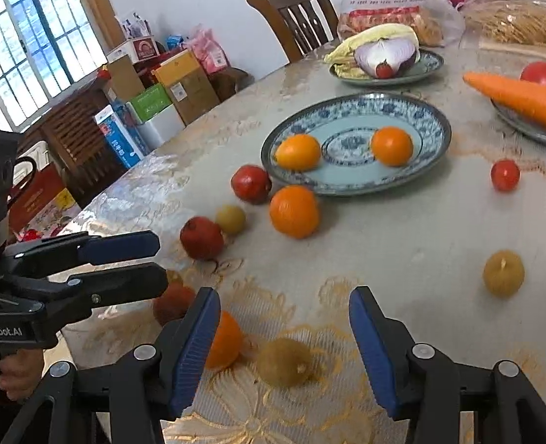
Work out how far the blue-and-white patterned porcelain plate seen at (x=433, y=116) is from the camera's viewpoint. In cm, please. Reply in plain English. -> The blue-and-white patterned porcelain plate seen at (x=433, y=116) lies at roughly 24.5cm from the camera.
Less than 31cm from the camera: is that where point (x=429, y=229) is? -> yep
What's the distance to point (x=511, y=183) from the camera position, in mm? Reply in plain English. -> Measured from the camera, point (x=511, y=183) is 164mm away.
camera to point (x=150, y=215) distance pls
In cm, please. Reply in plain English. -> From where the picture was taken, point (x=150, y=215) is about 30.5cm away.
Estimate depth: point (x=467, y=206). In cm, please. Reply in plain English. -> Point (x=467, y=206) has a depth from the camera of 18.2cm.
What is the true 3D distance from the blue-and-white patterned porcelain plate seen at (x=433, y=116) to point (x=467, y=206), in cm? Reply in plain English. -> A string stretched from the blue-and-white patterned porcelain plate seen at (x=433, y=116) to point (x=467, y=206) would measure 10.9cm.
